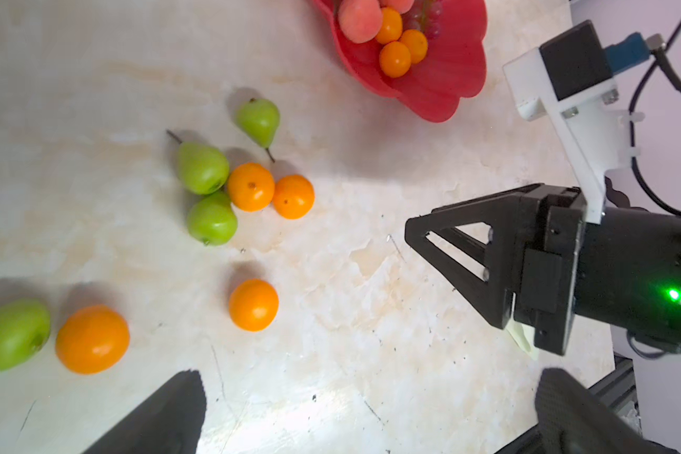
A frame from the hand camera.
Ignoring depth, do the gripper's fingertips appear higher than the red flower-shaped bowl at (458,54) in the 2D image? no
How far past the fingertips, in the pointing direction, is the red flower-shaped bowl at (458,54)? 0.367 m
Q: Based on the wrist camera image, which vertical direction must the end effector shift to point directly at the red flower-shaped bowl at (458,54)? up
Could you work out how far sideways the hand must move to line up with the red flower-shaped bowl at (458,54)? right by 0.111 m
